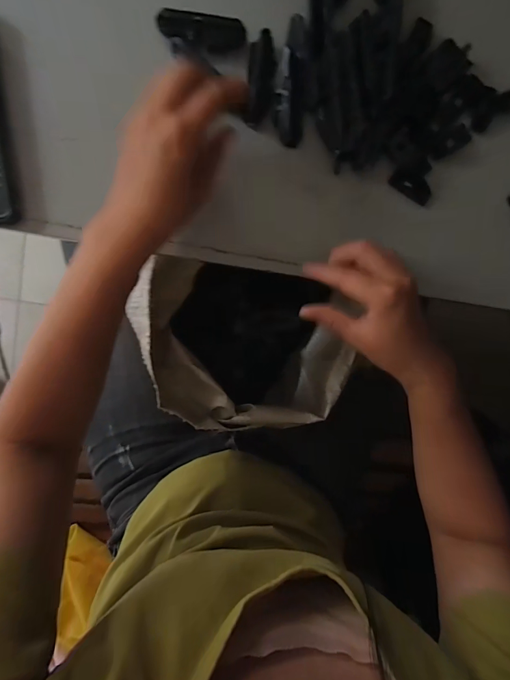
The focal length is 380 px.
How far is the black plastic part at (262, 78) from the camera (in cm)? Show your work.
Endpoints: (264, 28), (257, 127)
True size ~ 8.5 cm
Size in pixels = sqrt((264 - 257)**2 + (127 - 28)**2) = 99 px
Depth = focal length * true size / size in pixels = 380 * 8.5 / 99 = 32.6 cm
